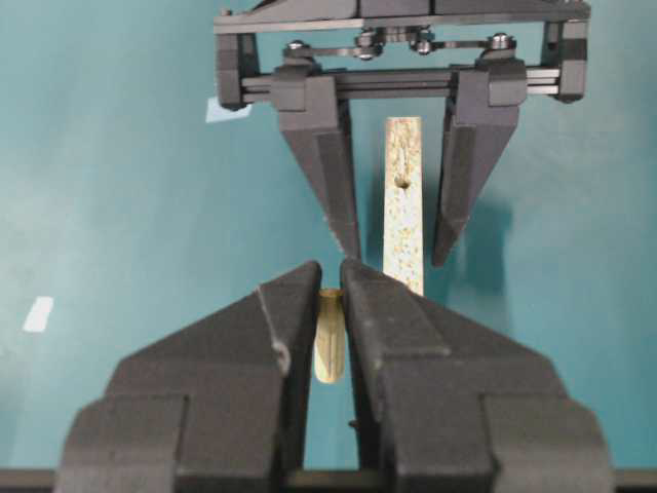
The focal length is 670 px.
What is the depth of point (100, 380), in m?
0.302
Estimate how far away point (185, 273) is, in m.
0.323
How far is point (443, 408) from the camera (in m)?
0.079
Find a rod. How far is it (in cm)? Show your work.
Location: (329, 350)
Opposite edges: (329, 289), (329, 383)
Size in the image = 383 - 289 = 94 px
Physical size: about 2.1 cm
Distance = focal length * physical size / size in the image = 670 * 2.1 / 94 = 15.0 cm
